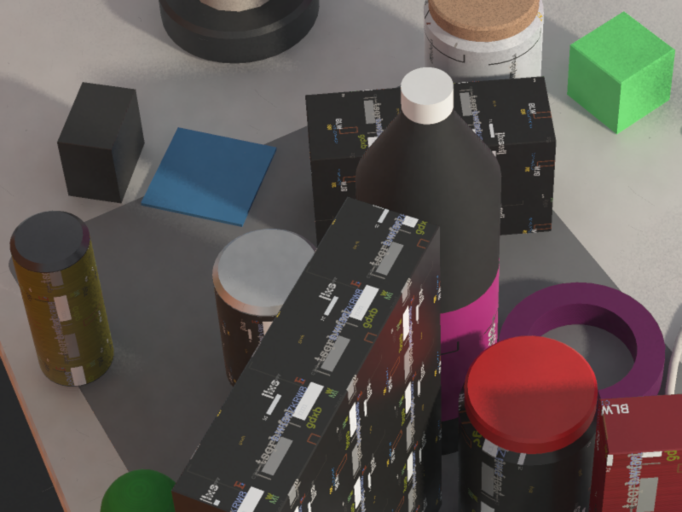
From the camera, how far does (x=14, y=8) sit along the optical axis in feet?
5.567

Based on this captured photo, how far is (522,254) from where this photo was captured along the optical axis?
4.944 ft

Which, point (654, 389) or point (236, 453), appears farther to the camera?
point (654, 389)

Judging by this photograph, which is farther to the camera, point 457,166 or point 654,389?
point 654,389

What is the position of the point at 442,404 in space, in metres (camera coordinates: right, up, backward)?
(0.067, -0.097, -1.353)

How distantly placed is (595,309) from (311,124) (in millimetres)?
238

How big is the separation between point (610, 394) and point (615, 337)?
7.1cm

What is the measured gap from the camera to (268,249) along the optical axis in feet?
4.515

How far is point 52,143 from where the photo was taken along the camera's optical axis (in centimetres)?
159.8

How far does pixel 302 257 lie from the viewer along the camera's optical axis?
4.497 feet

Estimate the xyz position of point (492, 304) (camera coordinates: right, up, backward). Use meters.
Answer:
(0.096, -0.030, -1.309)

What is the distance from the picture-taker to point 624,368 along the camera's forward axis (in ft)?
4.718

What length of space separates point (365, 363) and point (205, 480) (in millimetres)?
110

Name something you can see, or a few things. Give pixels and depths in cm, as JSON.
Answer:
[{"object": "can", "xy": [62, 297], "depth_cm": 136.7}, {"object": "jar", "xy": [527, 428], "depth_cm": 123.4}]

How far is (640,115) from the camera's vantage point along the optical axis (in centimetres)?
158.4

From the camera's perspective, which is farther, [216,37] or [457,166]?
[216,37]

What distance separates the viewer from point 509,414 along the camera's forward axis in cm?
124.1

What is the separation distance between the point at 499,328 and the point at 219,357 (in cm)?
19.9
